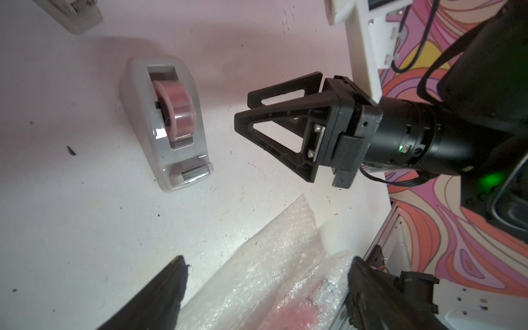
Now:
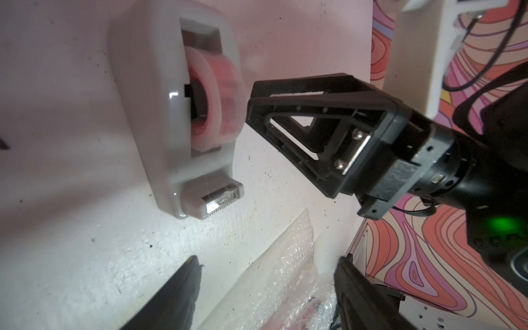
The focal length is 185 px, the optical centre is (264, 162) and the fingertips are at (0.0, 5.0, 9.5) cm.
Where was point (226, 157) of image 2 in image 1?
[200, 147]
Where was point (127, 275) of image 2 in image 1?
[145, 233]
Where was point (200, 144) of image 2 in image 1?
[171, 137]
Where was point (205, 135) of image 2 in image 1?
[172, 131]
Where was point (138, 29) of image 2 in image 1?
[127, 78]
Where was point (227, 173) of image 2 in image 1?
[201, 157]
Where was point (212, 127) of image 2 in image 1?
[173, 125]
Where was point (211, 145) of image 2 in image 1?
[175, 136]
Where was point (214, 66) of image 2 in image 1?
[168, 89]
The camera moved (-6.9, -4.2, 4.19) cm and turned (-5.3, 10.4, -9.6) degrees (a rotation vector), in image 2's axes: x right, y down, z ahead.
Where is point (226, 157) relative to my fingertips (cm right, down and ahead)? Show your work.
In image 1: (200, 147)
Lens distortion: small
Without the rotation = (200, 147) rotated by (5.3, -10.4, 9.6) degrees = (164, 113)
Parallax in x = 164 - 226 = -62 px
Pixels from centre = 164 - 264 = -100 px
Depth = (focal length · move right - pixels from centre · move ahead) / parallax = (185 · (-6.9) - (-100) · 4.19) / (-62) = (-1276.5 - (-419)) / (-62) = -857.5 / (-62) = 13.8 cm
Right of the camera = (x - centre x) · depth / focal length = (226 - 264) · 13.8 / 185 = -2.8 cm
Down from the camera = (y - centre y) · depth / focal length = (157 - 162) · 13.8 / 185 = -0.4 cm
From the fingertips = (right, down, depth) - fingertips = (-2.8, -0.4, 13.8) - (0.0, 5.0, 9.5) = (-2.8, -5.4, 4.3) cm
Is that point where the fingertips would close? no
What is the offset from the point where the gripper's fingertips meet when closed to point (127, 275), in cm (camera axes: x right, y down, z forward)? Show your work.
In image 1: (145, 233)
Lens distortion: small
Without the rotation = (145, 233) rotated by (5.3, -10.4, 9.6) degrees = (84, 197)
Parallax in y = 197 - 275 = -78 px
Pixels from centre = 197 - 162 = 35 px
Depth = (focal length · move down - pixels from centre · move ahead) / parallax = (185 · (-4.2) - 35 · 4.19) / (-78) = (-777 - 146.65) / (-78) = -923.65 / (-78) = 11.8 cm
Right of the camera ≈ -8.8 cm
Down from the camera ≈ 6.8 cm
From the fingertips = (right, down, depth) - fingertips = (-8.8, 6.8, 11.8) - (0.0, 5.0, 9.5) = (-8.8, 1.8, 2.3) cm
Is that point where the fingertips would close? no
